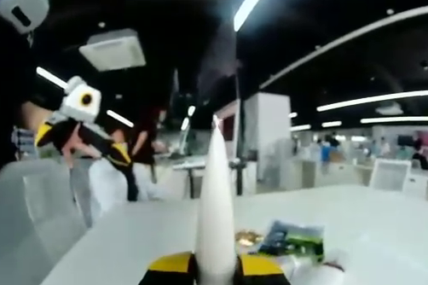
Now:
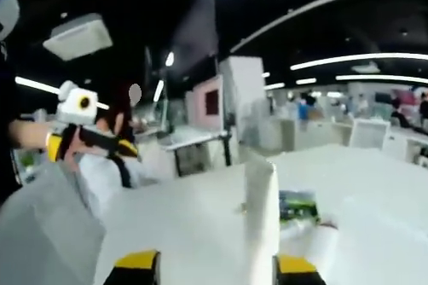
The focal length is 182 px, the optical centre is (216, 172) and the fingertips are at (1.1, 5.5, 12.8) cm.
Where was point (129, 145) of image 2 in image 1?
[122, 150]
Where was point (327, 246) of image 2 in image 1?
out of view
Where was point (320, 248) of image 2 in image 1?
out of view
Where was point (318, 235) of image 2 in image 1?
[319, 276]
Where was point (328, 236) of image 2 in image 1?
[332, 277]
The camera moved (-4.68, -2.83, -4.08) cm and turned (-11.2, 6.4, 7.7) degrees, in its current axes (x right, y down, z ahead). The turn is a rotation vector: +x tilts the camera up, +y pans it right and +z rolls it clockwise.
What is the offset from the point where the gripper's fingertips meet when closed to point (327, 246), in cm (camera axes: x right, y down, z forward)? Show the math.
In image 1: out of view, so can't triangulate
Depth ≈ 20.9 cm
Right of the camera ≈ 15.9 cm
Down from the camera ≈ 10.6 cm
Offset = (right, down, depth) − fingertips = (15.9, 10.6, 20.9) − (1.1, 5.5, 12.8) = (14.8, 5.1, 8.1) cm
Between the fingers? no
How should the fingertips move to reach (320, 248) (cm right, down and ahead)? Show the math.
In image 1: out of view, so can't triangulate
Depth ≈ 20.9 cm
Right of the camera ≈ 14.5 cm
Down from the camera ≈ 10.8 cm
Offset = (right, down, depth) − fingertips = (14.5, 10.8, 20.9) − (1.1, 5.5, 12.8) = (13.4, 5.3, 8.1) cm
Between the fingers? no
